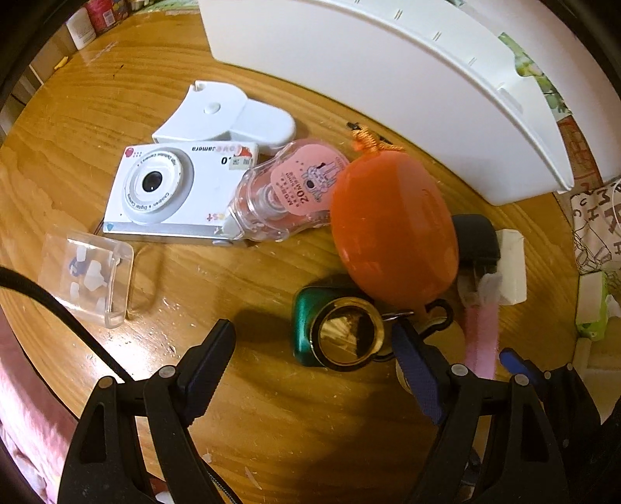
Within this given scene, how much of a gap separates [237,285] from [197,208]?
45 mm

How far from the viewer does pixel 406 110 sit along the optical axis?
12.6cm

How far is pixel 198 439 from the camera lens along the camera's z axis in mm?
104

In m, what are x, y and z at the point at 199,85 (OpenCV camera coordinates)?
(-0.075, -0.117, 0.116)

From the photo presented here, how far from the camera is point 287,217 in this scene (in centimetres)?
10.2

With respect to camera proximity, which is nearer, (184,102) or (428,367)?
(428,367)

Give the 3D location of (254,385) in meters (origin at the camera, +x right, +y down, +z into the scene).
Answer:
(-0.031, 0.070, 0.117)

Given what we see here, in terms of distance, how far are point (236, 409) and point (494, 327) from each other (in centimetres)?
17.3

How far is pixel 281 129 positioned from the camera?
12.3cm

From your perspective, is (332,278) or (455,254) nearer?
(455,254)

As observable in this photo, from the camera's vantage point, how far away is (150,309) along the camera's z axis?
11.2 cm

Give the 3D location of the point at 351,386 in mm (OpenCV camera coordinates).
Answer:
(24, 75, 126)

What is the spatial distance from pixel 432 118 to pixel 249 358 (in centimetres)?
18.3

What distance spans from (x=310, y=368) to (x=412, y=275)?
7.6 cm

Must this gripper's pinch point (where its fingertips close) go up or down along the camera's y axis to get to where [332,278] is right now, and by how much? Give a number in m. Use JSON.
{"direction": "up", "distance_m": 0.024}

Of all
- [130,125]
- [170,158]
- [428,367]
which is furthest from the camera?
[130,125]

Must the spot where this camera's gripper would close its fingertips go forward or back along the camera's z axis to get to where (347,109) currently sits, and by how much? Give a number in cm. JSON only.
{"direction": "forward", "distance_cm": 2.0}

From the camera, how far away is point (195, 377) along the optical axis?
0.069m

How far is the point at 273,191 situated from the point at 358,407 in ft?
0.430

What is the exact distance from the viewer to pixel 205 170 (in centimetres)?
10.7

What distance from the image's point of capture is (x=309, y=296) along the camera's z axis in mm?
109

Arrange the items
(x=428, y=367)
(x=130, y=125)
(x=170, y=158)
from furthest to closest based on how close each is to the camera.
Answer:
(x=130, y=125) → (x=170, y=158) → (x=428, y=367)

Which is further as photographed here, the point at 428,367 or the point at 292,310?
the point at 292,310

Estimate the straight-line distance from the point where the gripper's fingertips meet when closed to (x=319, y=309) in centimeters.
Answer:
3.2

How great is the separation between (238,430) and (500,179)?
0.245 meters

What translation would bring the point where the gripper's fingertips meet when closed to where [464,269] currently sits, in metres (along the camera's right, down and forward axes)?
(0.104, -0.028, 0.008)

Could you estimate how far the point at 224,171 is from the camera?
0.109 metres
